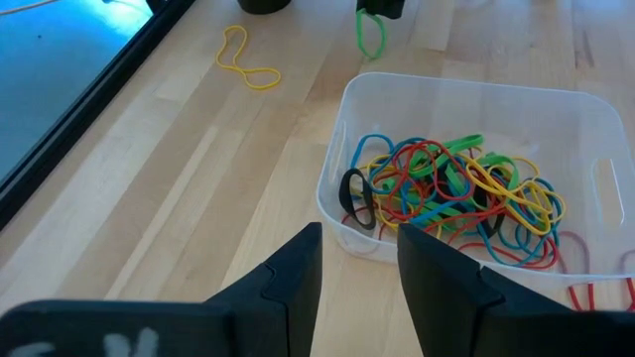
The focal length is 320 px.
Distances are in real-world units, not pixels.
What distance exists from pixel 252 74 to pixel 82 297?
11.36 inches

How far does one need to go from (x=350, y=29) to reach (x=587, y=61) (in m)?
0.277

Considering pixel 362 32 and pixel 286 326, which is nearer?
pixel 286 326

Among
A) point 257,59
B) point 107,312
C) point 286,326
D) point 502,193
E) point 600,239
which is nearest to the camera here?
point 107,312

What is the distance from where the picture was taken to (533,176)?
11.55 inches

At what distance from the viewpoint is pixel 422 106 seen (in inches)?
11.85

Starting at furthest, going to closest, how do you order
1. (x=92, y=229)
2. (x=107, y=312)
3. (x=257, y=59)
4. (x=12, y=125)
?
1. (x=12, y=125)
2. (x=257, y=59)
3. (x=92, y=229)
4. (x=107, y=312)

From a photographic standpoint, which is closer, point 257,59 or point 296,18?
point 257,59

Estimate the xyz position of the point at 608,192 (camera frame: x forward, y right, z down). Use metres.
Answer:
(0.278, 0.253, 0.009)

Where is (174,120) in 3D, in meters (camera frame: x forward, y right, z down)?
(0.369, -0.169, -0.071)

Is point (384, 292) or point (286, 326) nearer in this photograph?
point (286, 326)

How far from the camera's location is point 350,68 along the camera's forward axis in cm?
38.6

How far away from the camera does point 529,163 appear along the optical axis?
29.9cm

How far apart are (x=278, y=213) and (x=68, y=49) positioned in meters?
2.474

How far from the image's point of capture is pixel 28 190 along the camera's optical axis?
331mm

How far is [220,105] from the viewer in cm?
37.4

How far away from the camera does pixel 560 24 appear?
0.392m

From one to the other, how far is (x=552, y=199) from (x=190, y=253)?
0.311 meters

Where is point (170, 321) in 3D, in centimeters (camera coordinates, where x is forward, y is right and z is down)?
(3.6, -1.7, 1.6)

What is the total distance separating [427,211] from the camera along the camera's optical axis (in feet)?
0.857

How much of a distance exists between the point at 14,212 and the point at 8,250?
4.2cm

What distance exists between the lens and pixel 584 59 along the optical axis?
0.359 metres

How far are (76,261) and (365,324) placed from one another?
26.5 cm
